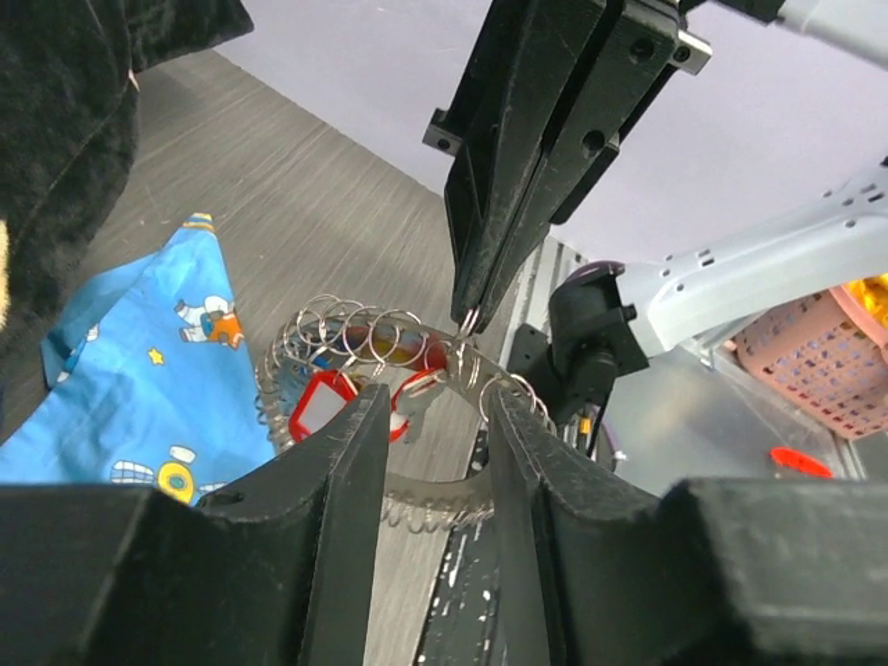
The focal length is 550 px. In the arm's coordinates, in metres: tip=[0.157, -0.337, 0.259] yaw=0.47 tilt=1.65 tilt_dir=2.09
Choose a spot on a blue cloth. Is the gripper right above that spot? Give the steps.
Blue cloth: pixel (149, 403)
Going straight down, the gripper lands at: (244, 636)
Gap right in the image ≈ -0.093 m
Gap up in the image ≈ 0.107 m
Image right, in the arm's axes = (cos(yaw), sin(yaw)) = (cos(0.47), sin(0.47)) = (0.892, 0.453)
Image up, in the arm's axes = (-sin(yaw), cos(yaw)) = (-0.453, 0.892)
Move = gap right * image right + gap up * image up = -0.093 * (0.892, 0.453) + 0.107 * (-0.453, 0.892) = (-0.131, 0.053) m
Target = tip + move = (0.157, -0.337) + (-0.131, 0.053) = (0.026, -0.284) m
Distance to move = sqrt((-0.131)^2 + 0.053^2) = 0.141 m
Lined up (within 0.02 m)? 0.141 >= 0.02, so no
